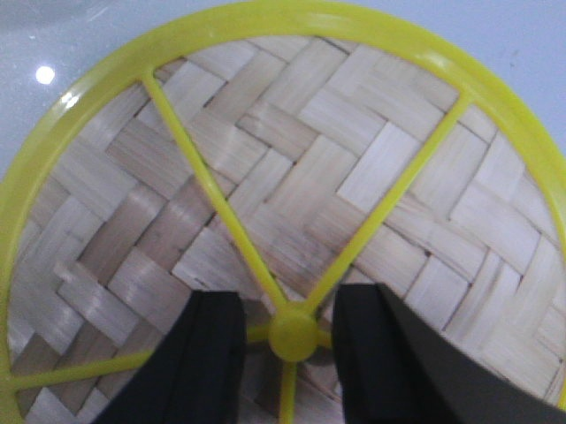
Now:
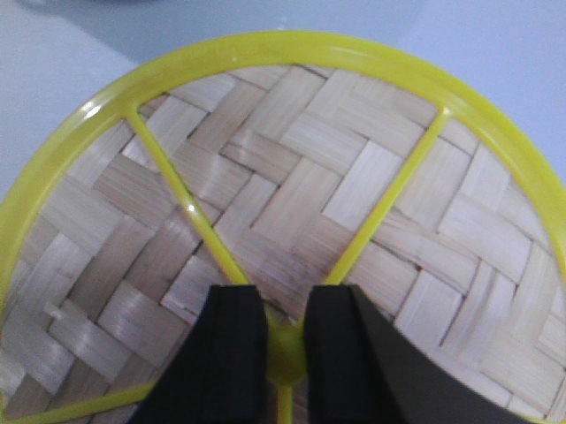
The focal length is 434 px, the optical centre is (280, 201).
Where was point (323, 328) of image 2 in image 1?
on the gripper
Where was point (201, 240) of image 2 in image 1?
moved
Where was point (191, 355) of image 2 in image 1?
on the gripper
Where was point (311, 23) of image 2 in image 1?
out of view
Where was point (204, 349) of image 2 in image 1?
on the gripper
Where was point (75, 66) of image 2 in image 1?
out of view
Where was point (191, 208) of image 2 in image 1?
moved
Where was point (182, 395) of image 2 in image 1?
on the gripper
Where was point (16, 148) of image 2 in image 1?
out of view
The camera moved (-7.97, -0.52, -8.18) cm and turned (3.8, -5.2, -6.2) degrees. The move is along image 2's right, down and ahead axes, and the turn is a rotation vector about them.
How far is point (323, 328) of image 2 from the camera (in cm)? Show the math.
Match in image 1: it moves with the camera, so can't triangulate
Estimated depth ≈ 9.9 cm
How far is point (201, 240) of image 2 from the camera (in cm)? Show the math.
Match in image 1: it moved, so can't triangulate
Estimated depth ≈ 15.1 cm
